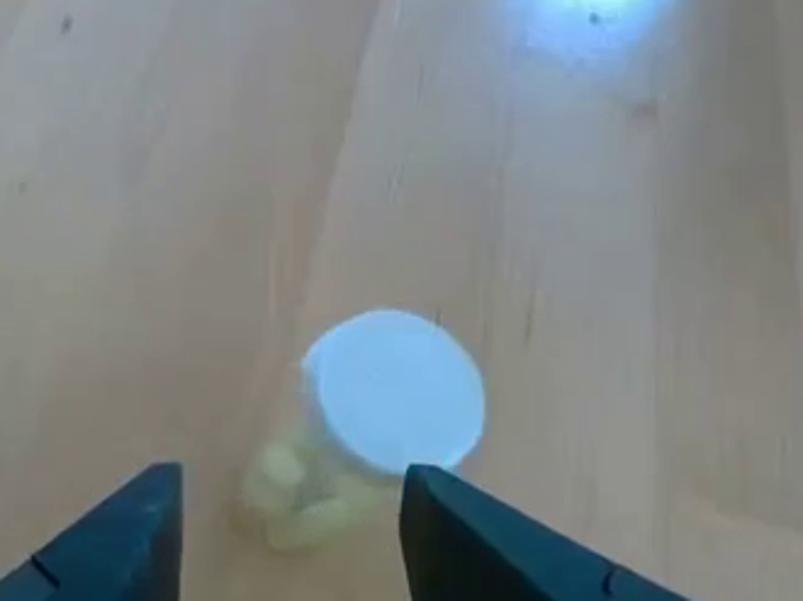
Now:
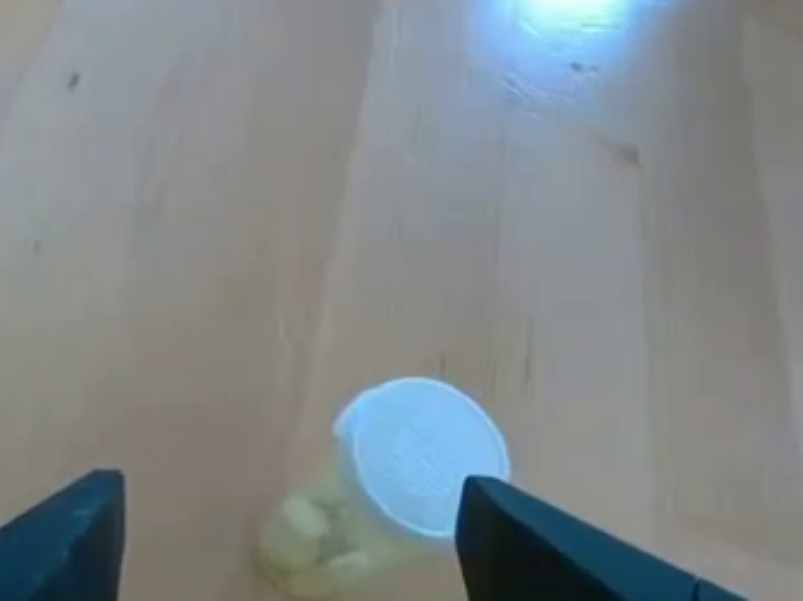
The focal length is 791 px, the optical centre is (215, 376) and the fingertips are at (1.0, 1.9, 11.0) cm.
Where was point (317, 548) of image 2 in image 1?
[293, 496]
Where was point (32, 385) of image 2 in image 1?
[10, 330]
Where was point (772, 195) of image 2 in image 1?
[797, 159]
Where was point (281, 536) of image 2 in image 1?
[258, 485]
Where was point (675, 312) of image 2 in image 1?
[686, 273]
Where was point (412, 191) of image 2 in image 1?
[413, 140]
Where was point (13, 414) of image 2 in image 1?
out of view
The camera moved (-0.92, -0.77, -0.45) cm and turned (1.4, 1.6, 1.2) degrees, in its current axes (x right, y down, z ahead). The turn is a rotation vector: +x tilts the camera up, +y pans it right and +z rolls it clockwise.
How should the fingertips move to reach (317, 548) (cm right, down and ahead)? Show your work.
In image 1: (293, 496)
Lens distortion: small
Without the rotation = (293, 496) rotated by (-1.4, -1.6, -1.2) degrees = (274, 514)
Shift in x = 274 - 317 = -43 px
Pixels from centre = 274 - 215 = 59 px
Depth = (focal length · move right - pixels from centre · move ahead) / shift = (791 · (-0.92) - 59 · (-0.45)) / (-43) = (-727.72 - (-26.55)) / (-43) = -701.17 / (-43) = 16.3 cm
Right of the camera = (x - centre x) · depth / focal length = (317 - 215) · 16.3 / 791 = 2.1 cm
Down from the camera = (y - centre y) · depth / focal length = (548 - 376) · 16.3 / 791 = 3.5 cm
From the fingertips = (right, down, depth) - fingertips = (2.1, 3.5, 16.3) - (1.0, 1.9, 11.0) = (1.1, 1.6, 5.3) cm
Between the fingers? no
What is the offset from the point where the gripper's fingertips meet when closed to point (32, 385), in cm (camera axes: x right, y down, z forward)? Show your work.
In image 1: (10, 330)
Lens distortion: small
Without the rotation = (10, 330) rotated by (-1.4, -1.6, -1.2) degrees = (-14, 354)
Shift in x = -14 - 32 = -46 px
Pixels from centre = -14 - 215 = -229 px
Depth = (focal length · move right - pixels from centre · move ahead) / shift = (791 · (-0.92) - (-229) · (-0.45)) / (-46) = (-727.72 - 103.05) / (-46) = -830.77 / (-46) = 18.1 cm
Right of the camera = (x - centre x) · depth / focal length = (32 - 215) · 18.1 / 791 = -4.2 cm
Down from the camera = (y - centre y) · depth / focal length = (385 - 376) · 18.1 / 791 = 0.2 cm
From the fingertips = (right, down, depth) - fingertips = (-4.2, 0.2, 18.1) - (1.0, 1.9, 11.0) = (-5.2, -1.7, 7.1) cm
Between the fingers? no
